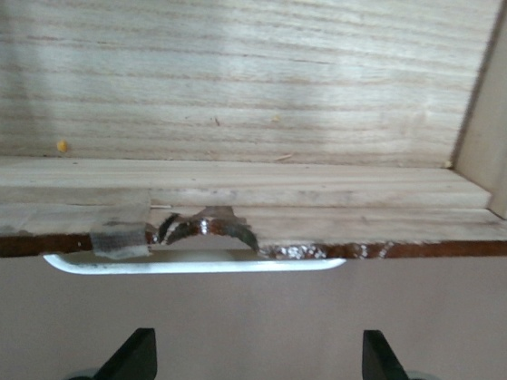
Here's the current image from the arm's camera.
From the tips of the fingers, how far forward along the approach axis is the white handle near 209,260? approx. 3.6 cm
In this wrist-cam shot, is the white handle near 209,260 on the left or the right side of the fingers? left
